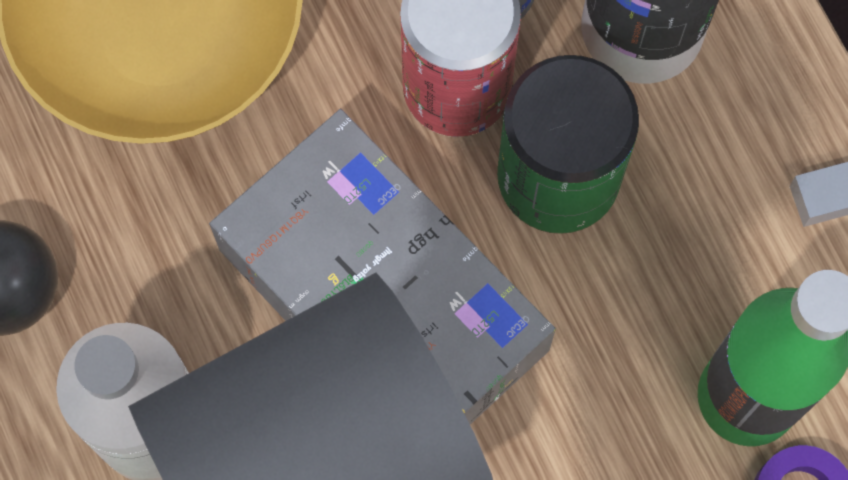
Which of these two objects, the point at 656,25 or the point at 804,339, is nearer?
the point at 804,339

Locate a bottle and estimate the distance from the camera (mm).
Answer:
[112,385], 944 mm

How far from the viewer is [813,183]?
3.706 feet

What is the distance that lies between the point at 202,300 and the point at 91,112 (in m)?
0.130

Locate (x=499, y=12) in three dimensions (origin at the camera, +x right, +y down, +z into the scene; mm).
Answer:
(41, -124, 1049)

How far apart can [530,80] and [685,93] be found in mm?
153

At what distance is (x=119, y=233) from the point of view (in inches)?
44.96

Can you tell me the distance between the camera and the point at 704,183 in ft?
3.774

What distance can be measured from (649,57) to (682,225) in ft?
0.336

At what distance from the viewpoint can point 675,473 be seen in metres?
1.103

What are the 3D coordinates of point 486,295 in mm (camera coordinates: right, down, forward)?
(35, 31, 1069)

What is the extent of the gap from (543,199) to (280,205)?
148 mm

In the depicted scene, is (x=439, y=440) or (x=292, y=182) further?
(x=292, y=182)

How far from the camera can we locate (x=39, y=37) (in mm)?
1151

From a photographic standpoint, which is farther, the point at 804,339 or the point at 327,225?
the point at 327,225

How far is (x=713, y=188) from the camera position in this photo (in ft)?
3.771

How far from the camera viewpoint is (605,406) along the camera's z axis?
3.655 feet

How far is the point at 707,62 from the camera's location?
1171 mm
